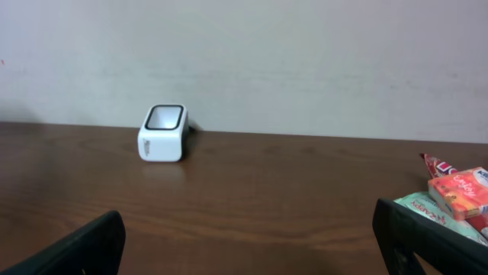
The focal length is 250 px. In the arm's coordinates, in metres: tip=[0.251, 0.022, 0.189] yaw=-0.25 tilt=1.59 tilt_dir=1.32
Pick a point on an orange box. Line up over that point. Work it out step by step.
Orange box: pixel (458, 190)
Where the gripper would land: below the image
Gap right in the image ≈ 0.288 m
Gap up in the image ≈ 0.198 m
Image right, in the arm's axes = (cos(yaw), sin(yaw)) = (cos(-0.25), sin(-0.25)) = (0.969, -0.247)
Image up, in the arm's axes = (-sin(yaw), cos(yaw)) = (0.247, 0.969)
Move = gap right × image right + gap up × image up = 0.288 × (0.969, -0.247) + 0.198 × (0.247, 0.969) = (0.328, 0.121) m
Target = tip + move = (0.251, 0.022) + (0.328, 0.121) = (0.579, 0.143) m
Distance to move = √(0.328² + 0.121²) = 0.350 m
Lined up to begin with (within 0.02 m)? 0.350 ≥ 0.02, so no
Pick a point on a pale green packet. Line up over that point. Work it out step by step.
Pale green packet: pixel (417, 202)
Where the gripper would land: below the image
Gap right in the image ≈ 0.255 m
Gap up in the image ≈ 0.217 m
Image right, in the arm's axes = (cos(yaw), sin(yaw)) = (cos(-0.25), sin(-0.25)) = (0.969, -0.247)
Image up, in the arm's axes = (-sin(yaw), cos(yaw)) = (0.247, 0.969)
Move = gap right × image right + gap up × image up = 0.255 × (0.969, -0.247) + 0.217 × (0.247, 0.969) = (0.301, 0.147) m
Target = tip + move = (0.251, 0.022) + (0.301, 0.147) = (0.552, 0.169) m
Distance to move = √(0.301² + 0.147²) = 0.335 m
Lined up to begin with (within 0.02 m)? 0.335 ≥ 0.02, so no
